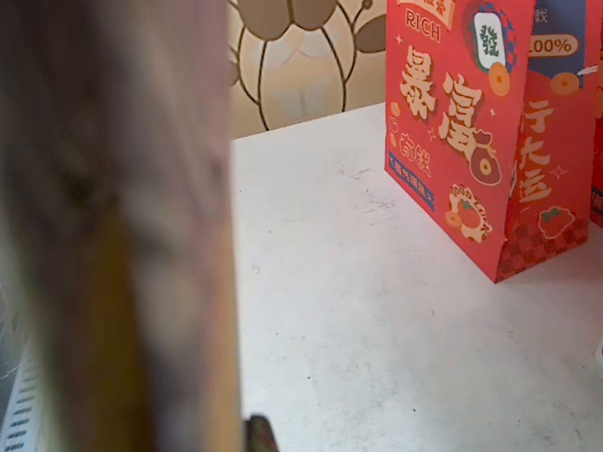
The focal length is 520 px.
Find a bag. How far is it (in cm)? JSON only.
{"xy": [492, 5], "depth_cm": 40.5}
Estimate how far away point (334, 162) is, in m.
0.710
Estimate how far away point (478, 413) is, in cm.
41.0
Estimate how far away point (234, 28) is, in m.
0.795
